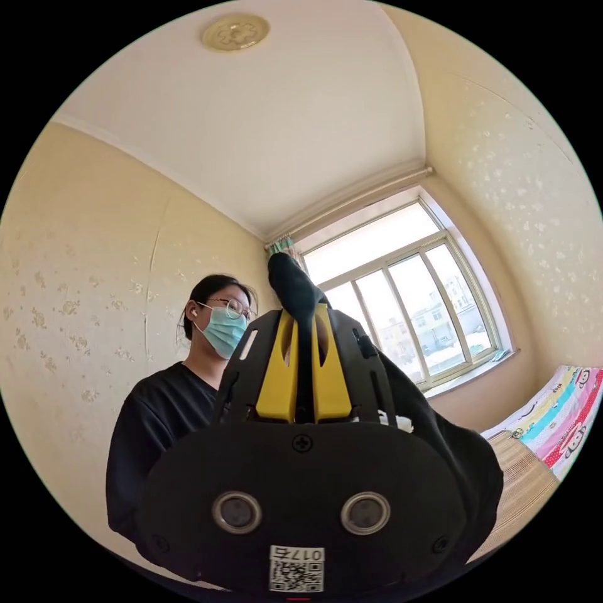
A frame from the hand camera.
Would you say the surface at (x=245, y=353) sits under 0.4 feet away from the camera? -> yes
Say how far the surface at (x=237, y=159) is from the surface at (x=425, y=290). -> Best guess: 7.4 feet.
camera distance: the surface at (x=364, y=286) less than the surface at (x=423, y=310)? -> no
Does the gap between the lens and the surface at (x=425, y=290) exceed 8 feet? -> no
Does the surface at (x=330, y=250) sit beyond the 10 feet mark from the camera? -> no
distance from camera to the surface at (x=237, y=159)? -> I'd estimate 4.0 feet.
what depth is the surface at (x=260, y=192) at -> Looks like 5.4 feet.
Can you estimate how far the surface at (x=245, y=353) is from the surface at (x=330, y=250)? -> Estimated: 7.5 feet.
